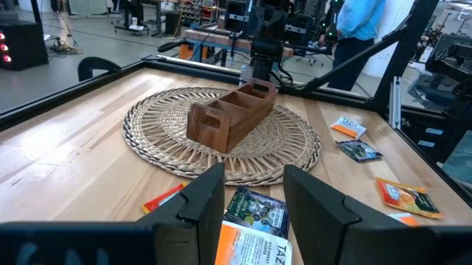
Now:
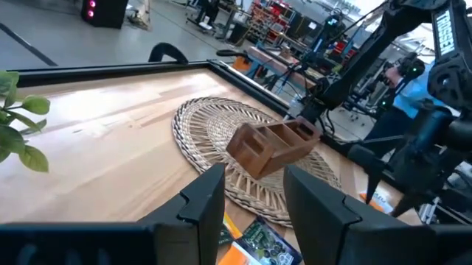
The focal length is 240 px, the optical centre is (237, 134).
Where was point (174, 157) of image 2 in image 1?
[135, 166]
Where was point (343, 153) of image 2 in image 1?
[305, 96]
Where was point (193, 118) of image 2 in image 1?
[144, 120]
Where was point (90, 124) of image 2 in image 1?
[30, 169]
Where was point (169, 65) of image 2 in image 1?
[102, 77]
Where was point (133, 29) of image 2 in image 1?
[62, 58]
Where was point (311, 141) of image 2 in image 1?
[269, 97]
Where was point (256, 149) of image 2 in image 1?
[214, 125]
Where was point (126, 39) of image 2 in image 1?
[59, 71]
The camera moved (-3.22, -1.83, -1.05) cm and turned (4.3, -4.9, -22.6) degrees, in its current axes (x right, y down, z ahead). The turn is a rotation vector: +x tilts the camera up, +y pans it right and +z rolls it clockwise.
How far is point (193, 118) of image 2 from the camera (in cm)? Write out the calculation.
Match in image 1: (144, 120)
Lens distortion: small
Corrected for the turn = (144, 120) rotated by (-4.3, 4.9, 22.6) degrees = (175, 108)
Disparity in x = 175 - 193 = -18 px
Pixels from centre = 175 - 237 = -62 px
Depth = (focal length · move right - pixels from centre · move ahead) / disparity = (240 · (-3.22) - (-62) · (-1.05)) / (-18) = (-772.8 - 65.1) / (-18) = -837.9 / (-18) = 46.5 cm
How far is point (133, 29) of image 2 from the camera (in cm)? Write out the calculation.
Match in image 1: (62, 58)
Lens distortion: small
Corrected for the turn = (62, 58) rotated by (-4.3, 4.9, 22.6) degrees = (131, 28)
Disparity in x = 131 - 133 = -2 px, too small to triangulate
Estimated depth ≈ 374.3 cm
